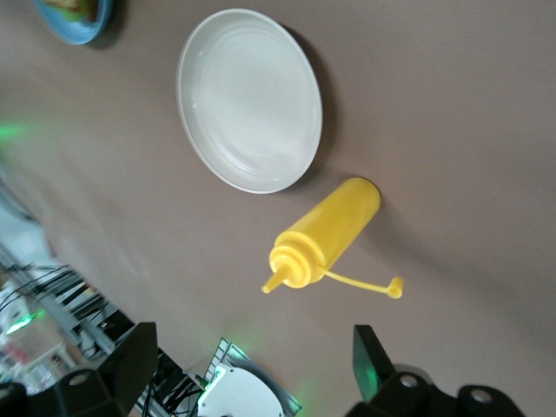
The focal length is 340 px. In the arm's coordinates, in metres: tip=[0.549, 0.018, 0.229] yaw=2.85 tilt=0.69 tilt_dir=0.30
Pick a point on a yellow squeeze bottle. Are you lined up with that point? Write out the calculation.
Yellow squeeze bottle: pixel (304, 255)
Where the gripper would land, going straight down: (397, 180)
Offset right in the image ≈ -0.021 m
Offset up in the image ≈ -0.010 m
Image right, in the arm's axes = (cos(yaw), sin(yaw)) = (cos(2.85), sin(2.85)) = (-0.958, 0.287)
Image up, in the arm's axes = (-sin(yaw), cos(yaw)) = (-0.287, -0.958)
Move = offset right · image right + offset up · image up = -0.021 · (-0.958, 0.287) + (-0.010) · (-0.287, -0.958) = (0.023, 0.004) m
Target = tip + move = (0.549, 0.018) + (0.023, 0.004) = (0.572, 0.022) m
Distance to move = √(0.023² + 0.004²) = 0.023 m
Lined up (within 0.02 m)? 0.023 ≥ 0.02, so no
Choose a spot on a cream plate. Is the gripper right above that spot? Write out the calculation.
Cream plate: pixel (249, 103)
Where the gripper would land, going straight down: (397, 180)
Offset right in the image ≈ -0.178 m
Offset up in the image ≈ 0.059 m
Image right, in the arm's axes = (cos(yaw), sin(yaw)) = (cos(2.85), sin(2.85)) = (-0.958, 0.287)
Image up, in the arm's axes = (-sin(yaw), cos(yaw)) = (-0.287, -0.958)
Move = offset right · image right + offset up · image up = -0.178 · (-0.958, 0.287) + 0.059 · (-0.287, -0.958) = (0.154, -0.108) m
Target = tip + move = (0.549, 0.018) + (0.154, -0.108) = (0.703, -0.090) m
Distance to move = √(0.154² + (-0.108)²) = 0.188 m
Lined up (within 0.02 m)? 0.188 ≥ 0.02, so no
